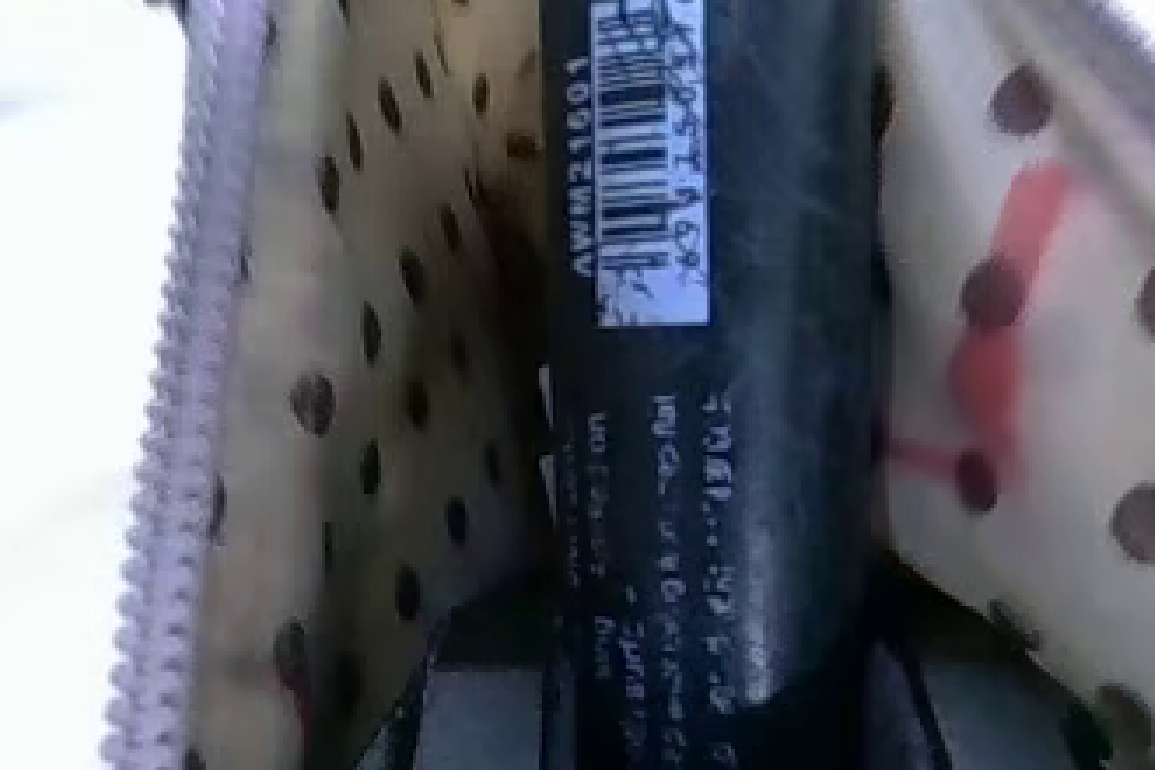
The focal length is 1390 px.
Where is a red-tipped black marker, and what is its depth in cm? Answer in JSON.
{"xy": [705, 460], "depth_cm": 7.5}
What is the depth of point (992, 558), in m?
0.083
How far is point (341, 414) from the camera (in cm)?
8.6
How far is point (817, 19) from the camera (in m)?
0.076
